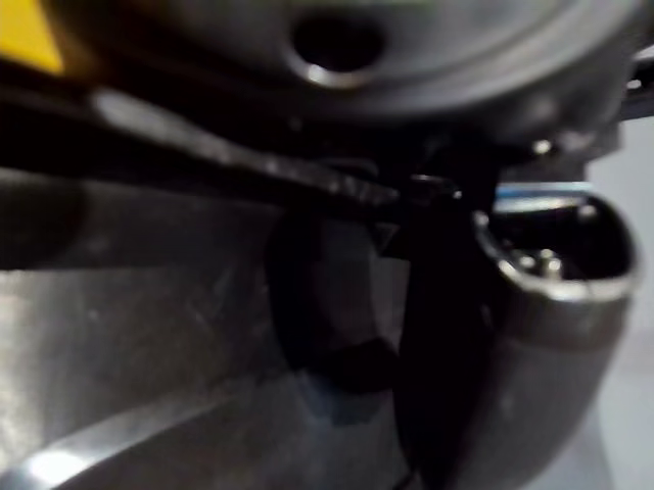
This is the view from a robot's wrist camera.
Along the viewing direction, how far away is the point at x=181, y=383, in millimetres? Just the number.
60
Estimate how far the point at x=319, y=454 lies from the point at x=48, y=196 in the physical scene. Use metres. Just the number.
0.080
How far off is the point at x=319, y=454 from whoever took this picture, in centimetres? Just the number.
8.0
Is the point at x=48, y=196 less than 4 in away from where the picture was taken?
yes
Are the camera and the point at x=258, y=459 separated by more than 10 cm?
no
